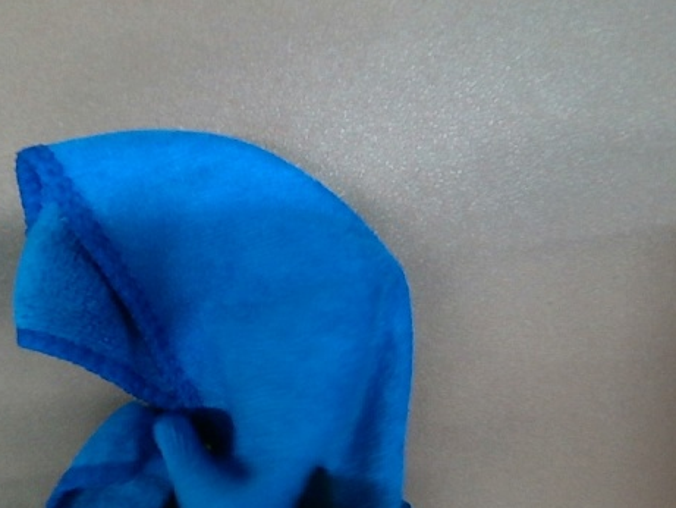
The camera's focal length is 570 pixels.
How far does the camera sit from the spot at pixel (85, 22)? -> 5.5in
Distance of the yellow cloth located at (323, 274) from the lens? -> not in frame
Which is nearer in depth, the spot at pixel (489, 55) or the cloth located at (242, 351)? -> the cloth located at (242, 351)
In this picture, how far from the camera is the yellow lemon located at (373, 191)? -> not in view
